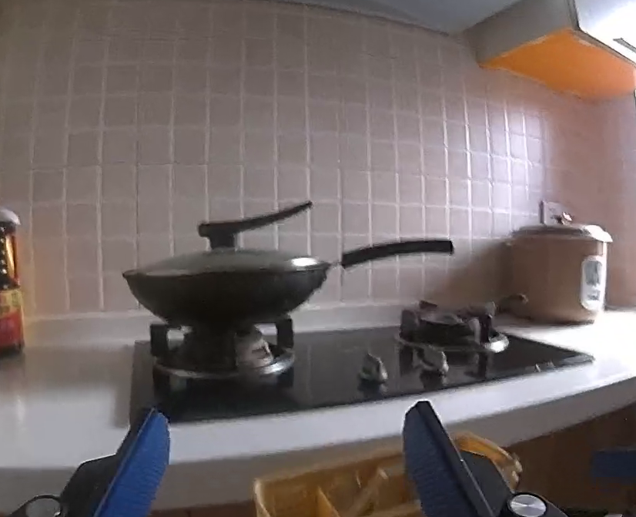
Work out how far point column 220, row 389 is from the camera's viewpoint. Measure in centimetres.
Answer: about 56.9cm
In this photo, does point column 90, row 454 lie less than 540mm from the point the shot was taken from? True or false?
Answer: true
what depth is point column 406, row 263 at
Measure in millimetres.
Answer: about 1128mm
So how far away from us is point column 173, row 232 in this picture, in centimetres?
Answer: about 93.3cm
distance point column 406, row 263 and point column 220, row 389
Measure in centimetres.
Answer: about 66.9cm
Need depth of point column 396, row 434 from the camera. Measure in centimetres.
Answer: about 44.9cm
